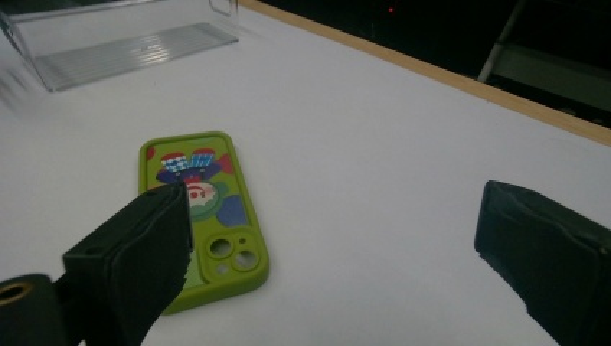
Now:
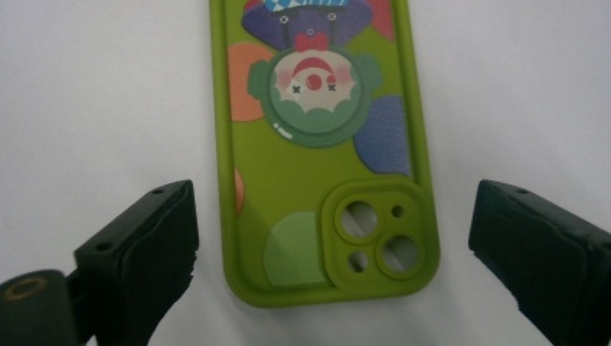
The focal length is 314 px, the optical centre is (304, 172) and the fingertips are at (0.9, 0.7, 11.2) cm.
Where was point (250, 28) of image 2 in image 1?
[160, 179]
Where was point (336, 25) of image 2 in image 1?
[204, 172]
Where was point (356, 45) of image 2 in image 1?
[215, 178]
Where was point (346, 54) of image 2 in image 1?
[210, 182]
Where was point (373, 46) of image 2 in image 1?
[223, 177]
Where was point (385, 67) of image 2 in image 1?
[230, 180]
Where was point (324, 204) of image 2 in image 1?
[200, 243]
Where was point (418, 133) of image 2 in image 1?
[251, 208]
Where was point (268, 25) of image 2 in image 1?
[170, 177]
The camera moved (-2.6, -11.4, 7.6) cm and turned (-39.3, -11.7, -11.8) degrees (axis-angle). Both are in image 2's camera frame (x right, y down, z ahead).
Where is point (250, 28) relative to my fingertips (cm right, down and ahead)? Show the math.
In image 1: (160, 179)
Lens distortion: small
Without the rotation = (160, 179) rotated by (39.3, 11.7, 11.8) degrees = (232, -96)
Parallax in y = -96 - 28 = -124 px
Pixels from centre = -96 - 172 = -268 px
Depth = (focal length * move down - pixels from centre * move ahead) / parallax = (314 * (-11.4) - (-268) * 7.6) / (-124) = (-3579.6 - (-2036.8)) / (-124) = -1542.8 / (-124) = 12.4 cm
Right of the camera = (x - centre x) * depth / focal length = (250 - 304) * 12.4 / 314 = -2.1 cm
Down from the camera = (y - centre y) * depth / focal length = (28 - 172) * 12.4 / 314 = -5.7 cm
Offset = (right, down, depth) - fingertips = (-2.1, -5.7, 12.4) - (0.9, 0.7, 11.2) = (-3.0, -6.4, 1.2) cm
Would the fingertips close on that exact spot? no
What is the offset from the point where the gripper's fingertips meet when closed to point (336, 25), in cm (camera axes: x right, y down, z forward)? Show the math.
In image 1: (204, 172)
Lens distortion: small
Without the rotation = (204, 172) rotated by (39.3, 11.7, 11.8) degrees = (283, -99)
Parallax in y = -99 - 25 = -124 px
Pixels from centre = -99 - 172 = -271 px
Depth = (focal length * move down - pixels from centre * move ahead) / parallax = (314 * (-11.4) - (-271) * 7.6) / (-124) = (-3579.6 - (-2059.6)) / (-124) = -1520 / (-124) = 12.3 cm
Right of the camera = (x - centre x) * depth / focal length = (336 - 304) * 12.3 / 314 = 1.3 cm
Down from the camera = (y - centre y) * depth / focal length = (25 - 172) * 12.3 / 314 = -5.8 cm
Offset = (right, down, depth) - fingertips = (1.3, -5.8, 12.3) - (0.9, 0.7, 11.2) = (0.4, -6.5, 1.1) cm
Would the fingertips close on that exact spot? no
